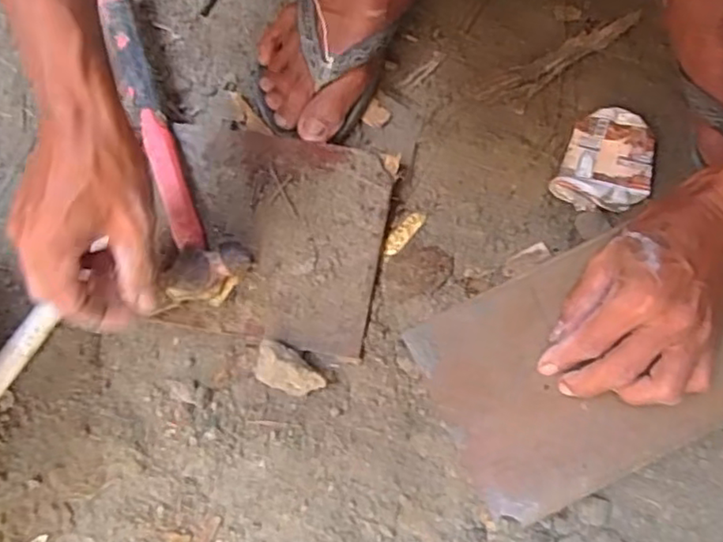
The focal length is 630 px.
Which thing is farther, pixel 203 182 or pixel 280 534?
pixel 203 182

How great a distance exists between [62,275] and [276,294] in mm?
166

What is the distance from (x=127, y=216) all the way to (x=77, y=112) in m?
0.065

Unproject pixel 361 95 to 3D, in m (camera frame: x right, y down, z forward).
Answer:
(0.000, -0.152, 0.551)

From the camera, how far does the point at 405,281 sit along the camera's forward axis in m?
0.508

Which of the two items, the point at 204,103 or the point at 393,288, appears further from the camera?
the point at 204,103

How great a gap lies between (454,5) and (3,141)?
427 mm

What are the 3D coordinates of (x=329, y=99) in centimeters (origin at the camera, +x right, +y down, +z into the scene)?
(-2.7, -14.5, 53.9)

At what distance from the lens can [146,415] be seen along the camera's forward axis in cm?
51.4

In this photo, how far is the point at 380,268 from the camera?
0.515m

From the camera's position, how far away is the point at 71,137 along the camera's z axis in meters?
0.377

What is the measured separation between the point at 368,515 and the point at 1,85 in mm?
506

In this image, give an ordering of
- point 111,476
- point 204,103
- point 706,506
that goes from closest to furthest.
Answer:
1. point 706,506
2. point 111,476
3. point 204,103

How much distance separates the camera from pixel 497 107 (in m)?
0.549

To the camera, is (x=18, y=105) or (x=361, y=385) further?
(x=18, y=105)

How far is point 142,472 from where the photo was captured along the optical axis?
0.500 m

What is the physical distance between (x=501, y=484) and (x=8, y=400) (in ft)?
1.289

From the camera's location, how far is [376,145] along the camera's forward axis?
0.559 meters

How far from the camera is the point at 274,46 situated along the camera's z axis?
56.6 cm

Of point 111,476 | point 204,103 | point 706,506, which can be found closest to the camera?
point 706,506

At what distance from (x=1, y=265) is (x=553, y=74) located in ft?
1.643

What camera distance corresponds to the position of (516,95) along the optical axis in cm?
54.9

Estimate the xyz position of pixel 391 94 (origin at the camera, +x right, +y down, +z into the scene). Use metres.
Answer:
(0.027, -0.158, 0.567)
